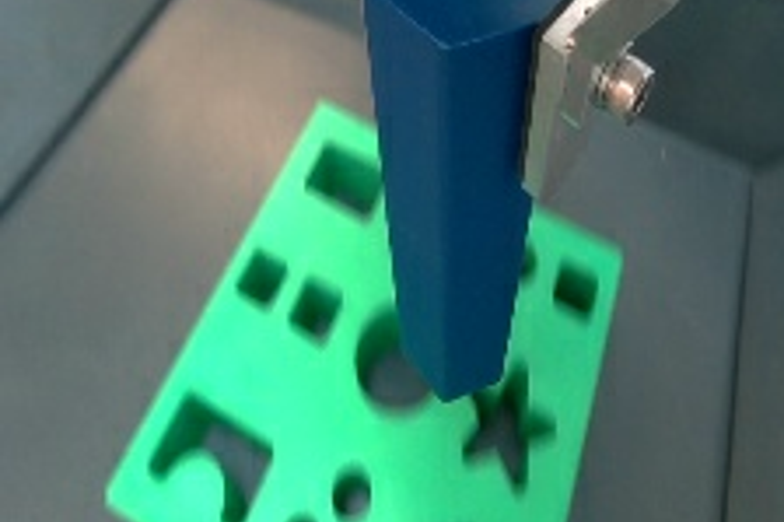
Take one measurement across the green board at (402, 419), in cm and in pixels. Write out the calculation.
Actual size ≈ 23.0 cm
Edge pixels: (201, 318), (567, 502)
Size in the image = √((567 - 201)² + (502 - 318)²) = 410 px
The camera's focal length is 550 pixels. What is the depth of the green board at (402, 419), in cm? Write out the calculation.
Distance = focal length · actual size / size in the image = 550 · 23.0 / 410 = 30.9 cm
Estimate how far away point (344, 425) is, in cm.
31.1
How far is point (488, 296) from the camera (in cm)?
18.7
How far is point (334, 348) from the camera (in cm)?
32.9
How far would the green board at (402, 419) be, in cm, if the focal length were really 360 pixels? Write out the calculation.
Distance = focal length · actual size / size in the image = 360 · 23.0 / 410 = 20.2 cm
